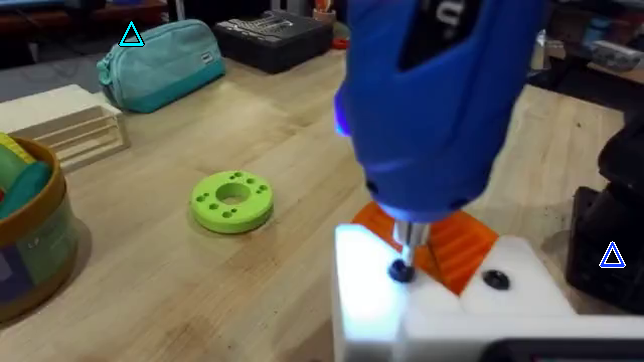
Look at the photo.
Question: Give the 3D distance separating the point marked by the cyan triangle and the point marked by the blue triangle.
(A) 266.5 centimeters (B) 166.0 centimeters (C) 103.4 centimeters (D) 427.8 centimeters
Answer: B

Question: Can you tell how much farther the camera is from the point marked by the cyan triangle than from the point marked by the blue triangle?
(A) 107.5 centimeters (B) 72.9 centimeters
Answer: A

